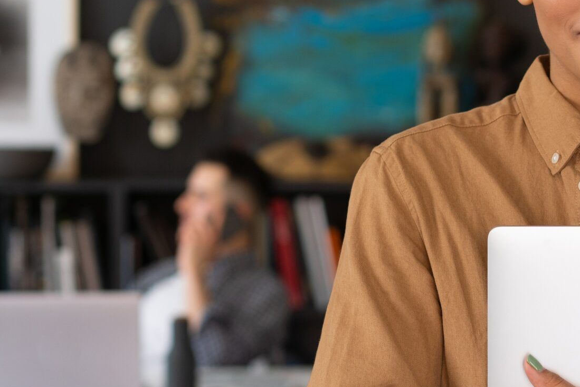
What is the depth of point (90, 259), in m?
4.270
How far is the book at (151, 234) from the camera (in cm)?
427.0
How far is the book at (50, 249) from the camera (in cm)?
421.5
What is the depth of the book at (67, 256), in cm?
424.6
